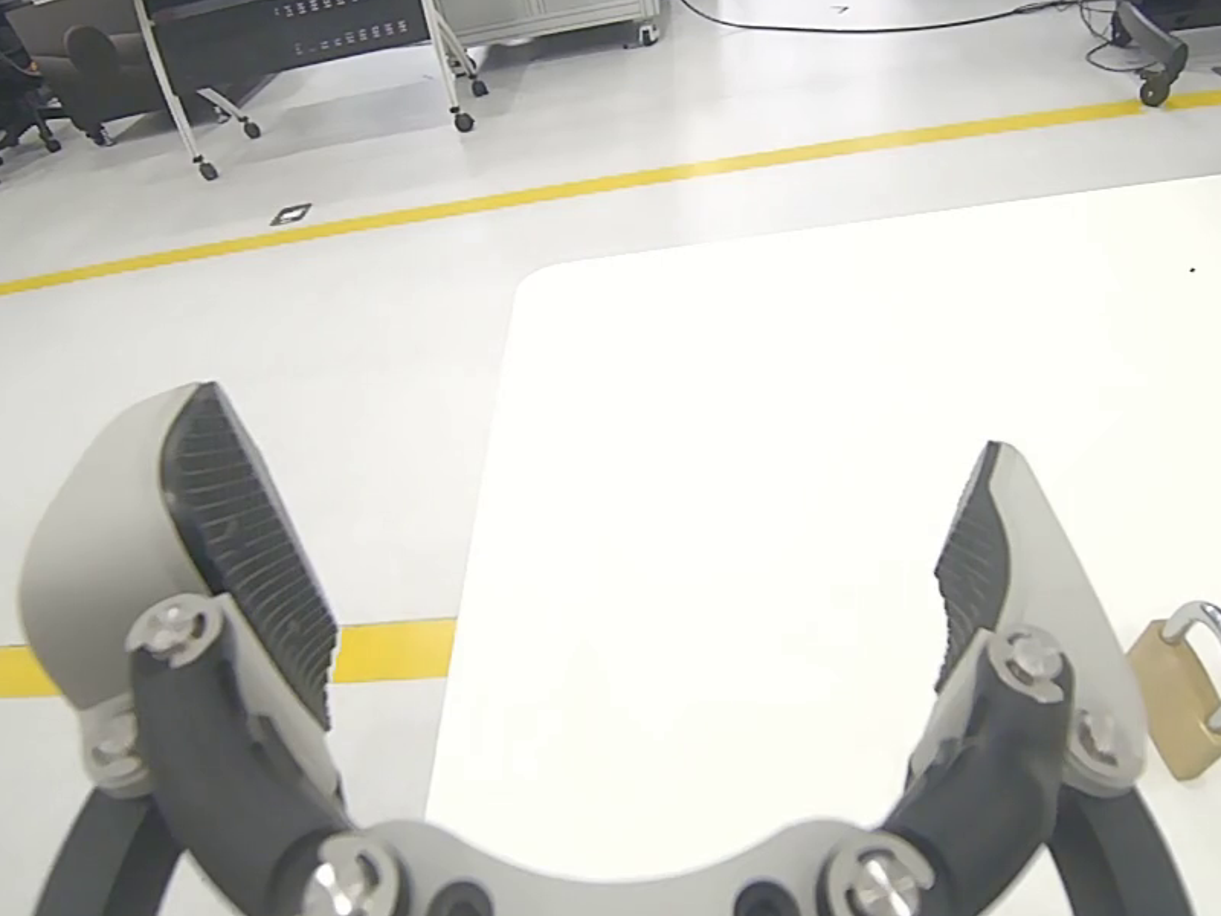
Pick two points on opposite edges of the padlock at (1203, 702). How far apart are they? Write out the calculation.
Actual span ~ 5.1 cm
Endpoints: (1175, 611), (1220, 758)
Span in the image = sqrt((1220 - 1175)**2 + (758 - 611)**2) = 154 px
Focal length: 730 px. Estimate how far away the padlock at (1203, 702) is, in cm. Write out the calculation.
Depth = focal length * actual span / span in the image = 730 * 5.1 / 154 = 24.2 cm
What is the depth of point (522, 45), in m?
3.289
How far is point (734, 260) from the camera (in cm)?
49.4
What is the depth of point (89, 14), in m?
3.024
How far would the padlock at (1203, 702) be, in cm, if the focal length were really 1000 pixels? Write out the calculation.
Depth = focal length * actual span / span in the image = 1000 * 5.1 / 154 = 33.1 cm
